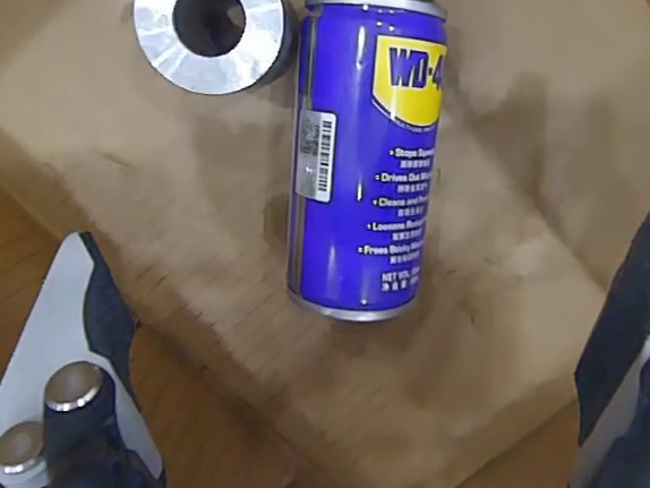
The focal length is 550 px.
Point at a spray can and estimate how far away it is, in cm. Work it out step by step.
Pixel: (375, 34)
Endpoints: (297, 115), (436, 126)
Apparent size = √((436 - 297)² + (126 - 115)²) = 139 px
True size ≈ 3.9 cm
Distance = focal length · true size / apparent size = 550 · 3.9 / 139 = 15.4 cm
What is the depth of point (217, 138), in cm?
19.6
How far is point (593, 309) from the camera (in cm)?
21.9
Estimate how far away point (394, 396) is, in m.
0.22
